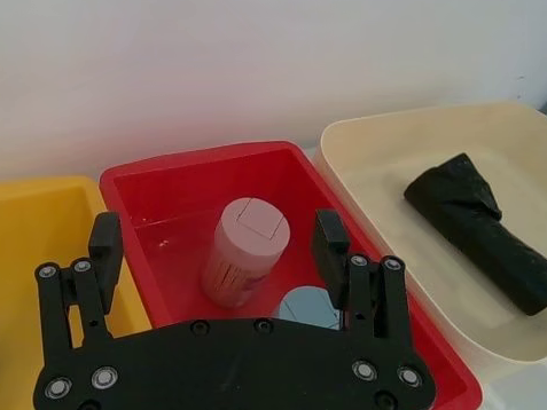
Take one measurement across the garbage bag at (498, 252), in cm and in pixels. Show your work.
True size ~ 17.6 cm
Endpoints: (429, 169), (544, 308)
Apparent size = sqrt((544 - 429)**2 + (308 - 169)**2) = 180 px
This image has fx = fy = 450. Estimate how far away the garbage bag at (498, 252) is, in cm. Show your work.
Distance = focal length * true size / apparent size = 450 * 17.6 / 180 = 44.0 cm
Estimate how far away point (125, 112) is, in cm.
38.1
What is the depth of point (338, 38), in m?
0.454
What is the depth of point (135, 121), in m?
0.393
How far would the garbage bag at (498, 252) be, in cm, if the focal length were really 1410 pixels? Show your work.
Distance = focal length * true size / apparent size = 1410 * 17.6 / 180 = 137.9 cm
